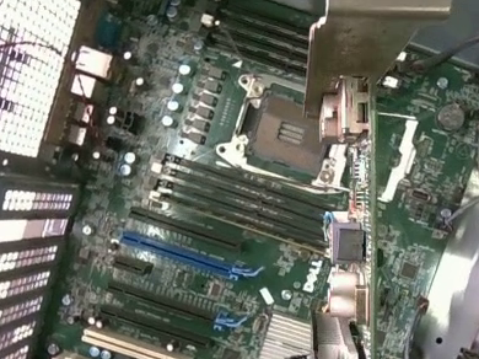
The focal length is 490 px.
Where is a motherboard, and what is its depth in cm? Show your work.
Pixel: (202, 262)
Opposite edges: (81, 152), (432, 276)
Size in pixels = √((432 − 81)² + (276 − 152)²) = 372 px
Physical size ≈ 29.0 cm
Distance from the camera = focal length × physical size / size in pixels = 490 × 29.0 / 372 = 38.2 cm
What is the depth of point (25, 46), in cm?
29.0
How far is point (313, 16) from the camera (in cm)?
37.0
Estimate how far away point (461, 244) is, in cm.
39.8
